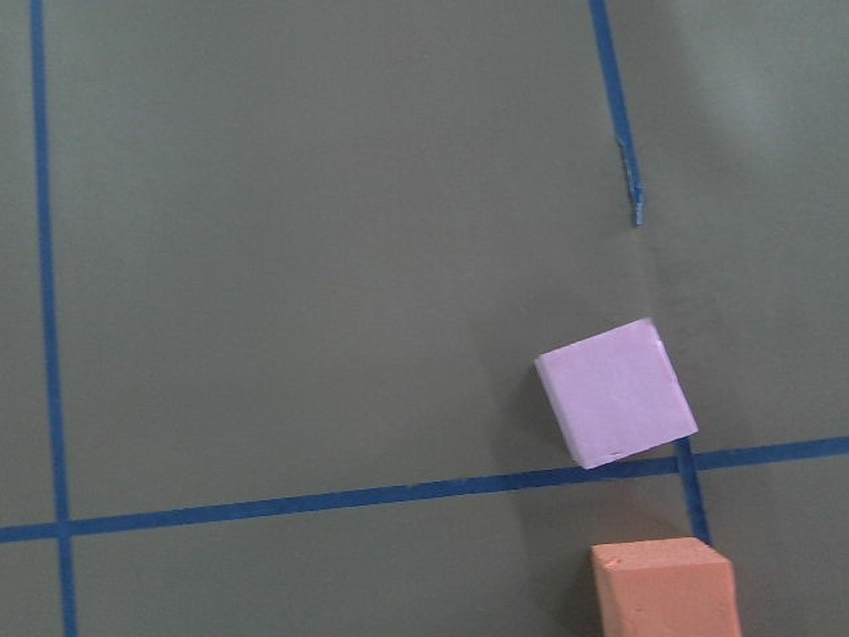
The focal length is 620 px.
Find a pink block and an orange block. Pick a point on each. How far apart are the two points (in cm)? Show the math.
Pink block: pixel (614, 392), depth ≈ 31.9 cm
Orange block: pixel (661, 587), depth ≈ 29.8 cm
Difference across the image ≈ 9.3 cm
Depth difference = 31.9 − 29.8 = 2.1 cm
Straight-line distance = √(difference across the image² + depth difference²) = √(9.3² + 2.1²) = 9.5 cm
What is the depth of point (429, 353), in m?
0.392
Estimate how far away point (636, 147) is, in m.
0.390
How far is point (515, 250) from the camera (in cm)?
39.2
